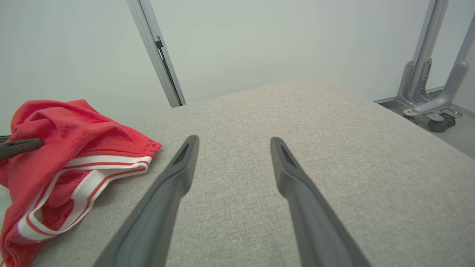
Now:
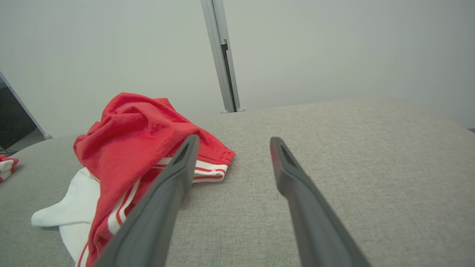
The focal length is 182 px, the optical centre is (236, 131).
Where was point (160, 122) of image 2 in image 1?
[68, 124]
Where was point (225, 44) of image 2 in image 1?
[158, 41]
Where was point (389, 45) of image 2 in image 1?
[310, 33]
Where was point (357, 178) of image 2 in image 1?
[266, 148]
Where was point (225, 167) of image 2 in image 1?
[148, 158]
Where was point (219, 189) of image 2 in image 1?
[144, 180]
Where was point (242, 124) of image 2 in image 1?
[175, 117]
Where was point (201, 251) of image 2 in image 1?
hidden
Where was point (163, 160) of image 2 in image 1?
[76, 161]
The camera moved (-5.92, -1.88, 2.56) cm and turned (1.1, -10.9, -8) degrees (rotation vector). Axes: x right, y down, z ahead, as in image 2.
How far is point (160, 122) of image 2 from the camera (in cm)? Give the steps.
Same point in image 1: (68, 124)
Lens distortion: too large to triangulate
Depth by eye ≈ 20.1 cm
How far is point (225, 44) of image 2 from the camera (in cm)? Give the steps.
Same point in image 1: (158, 41)
Lens distortion: small
With the camera's turn undone = (158, 41) rotated by (-1.1, 10.9, 8) degrees = (209, 43)
Disparity in x = 209 − 225 = -16 px
Pixels from centre = 209 − 236 = -27 px
Depth = (focal length × move right − pixels from centre × move ahead) / disparity = (182 × (-5.92) − (-27) × 2.56) / (-16) = (-1077.44 − (-69.12)) / (-16) = -1008.32 / (-16) = 63.0 cm
